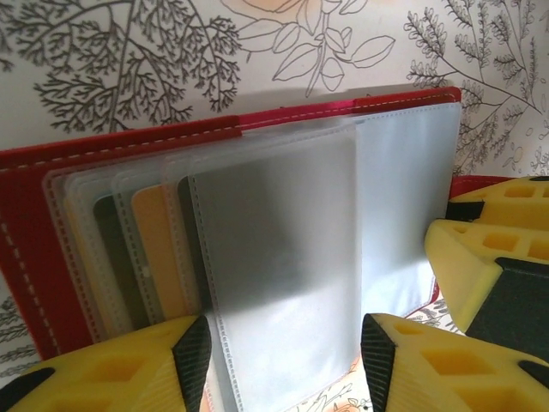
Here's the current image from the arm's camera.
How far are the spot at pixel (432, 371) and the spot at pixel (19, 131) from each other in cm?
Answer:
9.5 cm
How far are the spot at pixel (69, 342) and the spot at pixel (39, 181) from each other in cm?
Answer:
4.0 cm
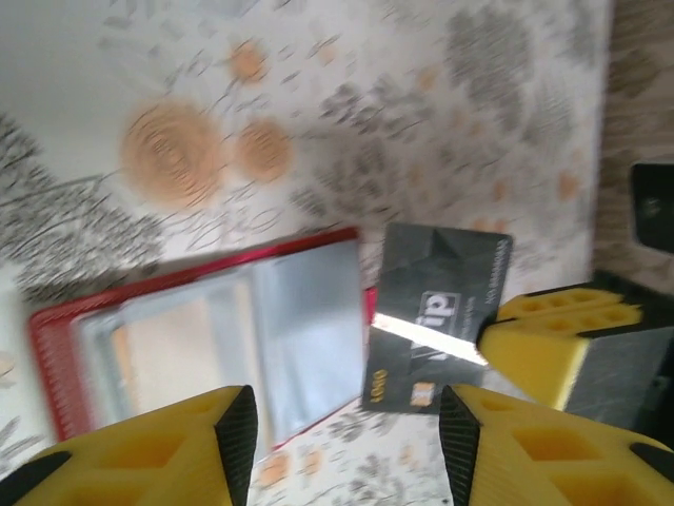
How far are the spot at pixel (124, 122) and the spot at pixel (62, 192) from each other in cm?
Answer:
3.3 cm
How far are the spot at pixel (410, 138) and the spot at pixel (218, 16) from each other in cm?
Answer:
13.9 cm
